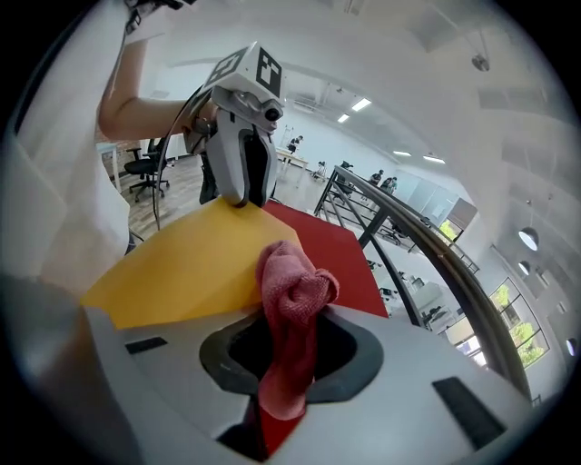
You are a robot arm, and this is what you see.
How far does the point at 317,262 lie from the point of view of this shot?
About 17.3 in from the camera.
